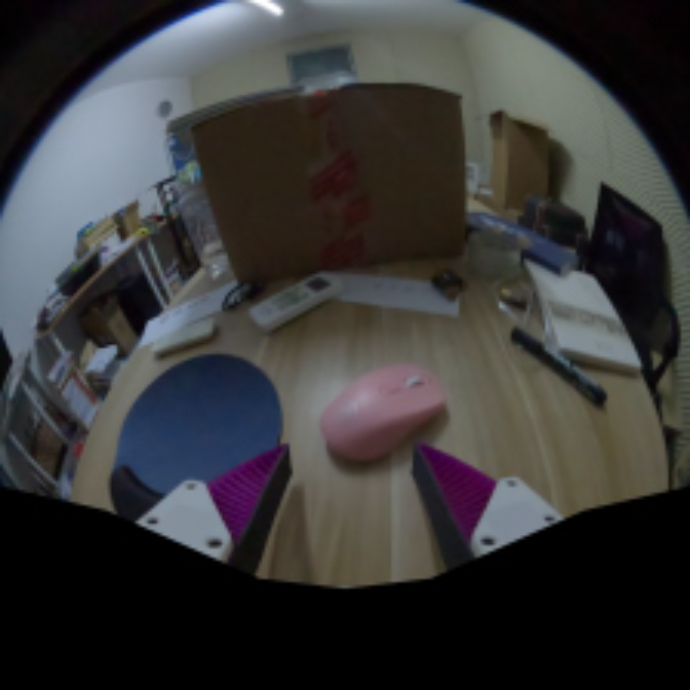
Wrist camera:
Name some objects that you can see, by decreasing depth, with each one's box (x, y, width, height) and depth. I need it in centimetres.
white paper sheet: [139, 280, 98, 68]; 43.6 cm
clear plastic container: [179, 182, 52, 98]; 42.0 cm
white remote control: [250, 274, 92, 59]; 37.0 cm
white paper sheet: [336, 274, 123, 43]; 36.9 cm
clear plastic container: [468, 228, 56, 52]; 35.3 cm
white remote control: [154, 317, 62, 40]; 34.9 cm
cardboard box: [191, 83, 274, 197]; 33.3 cm
dark blue mouse pad: [114, 354, 166, 142]; 24.8 cm
pink computer mouse: [320, 363, 127, 99]; 20.1 cm

